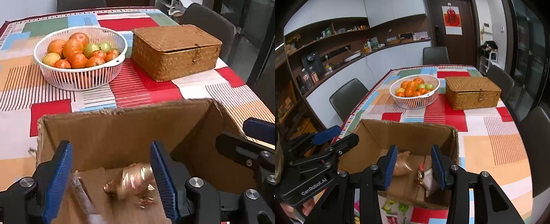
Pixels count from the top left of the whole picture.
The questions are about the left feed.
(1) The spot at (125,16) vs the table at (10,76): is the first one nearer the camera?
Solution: no
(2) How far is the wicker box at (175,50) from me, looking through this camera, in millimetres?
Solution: around 480 millimetres
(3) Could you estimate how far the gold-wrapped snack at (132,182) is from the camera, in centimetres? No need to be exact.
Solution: around 26 centimetres
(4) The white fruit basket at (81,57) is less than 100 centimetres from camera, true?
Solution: yes
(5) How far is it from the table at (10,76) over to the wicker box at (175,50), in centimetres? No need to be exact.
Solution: around 48 centimetres
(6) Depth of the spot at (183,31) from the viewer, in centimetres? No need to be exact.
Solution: around 57 centimetres
